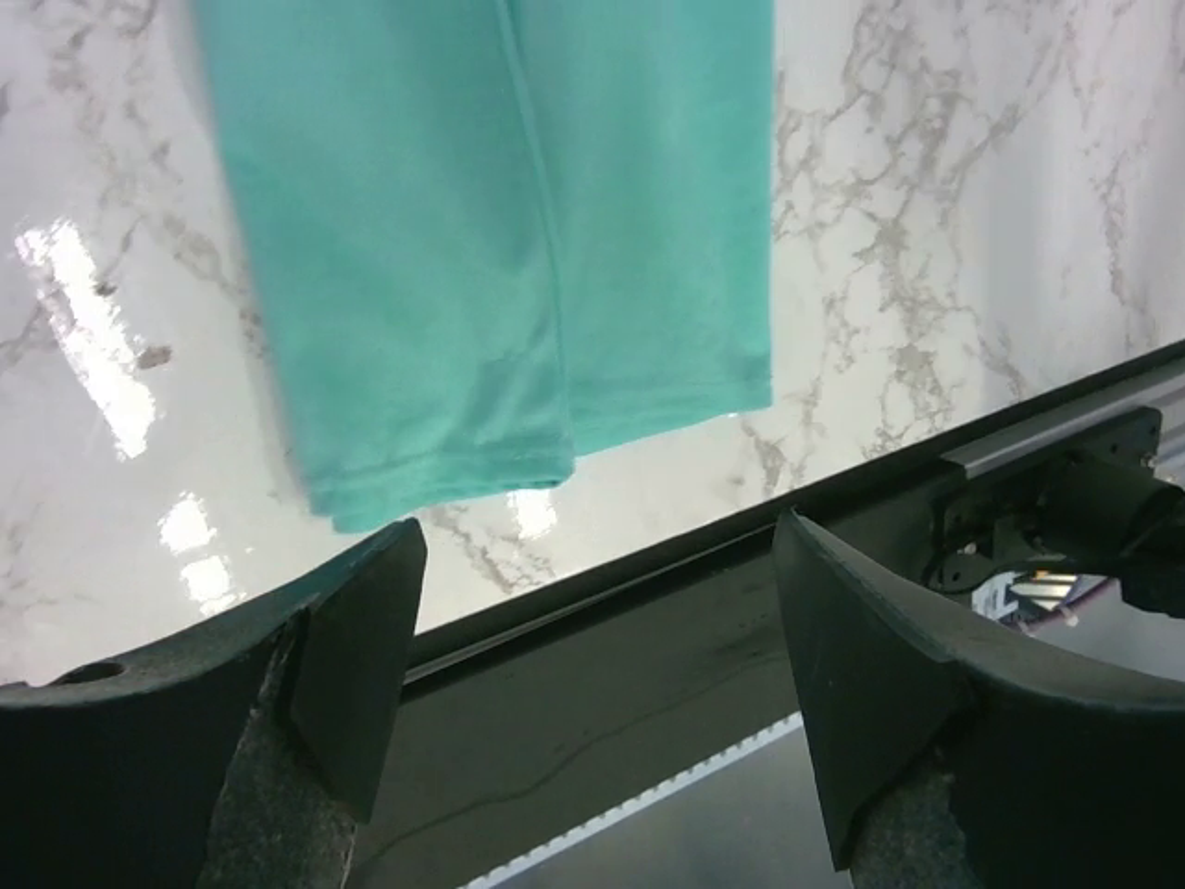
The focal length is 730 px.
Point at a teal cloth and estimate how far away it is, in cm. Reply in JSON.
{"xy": [504, 202], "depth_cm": 27.0}
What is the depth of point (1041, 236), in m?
0.397
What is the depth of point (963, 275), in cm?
38.1
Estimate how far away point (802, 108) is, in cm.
31.1
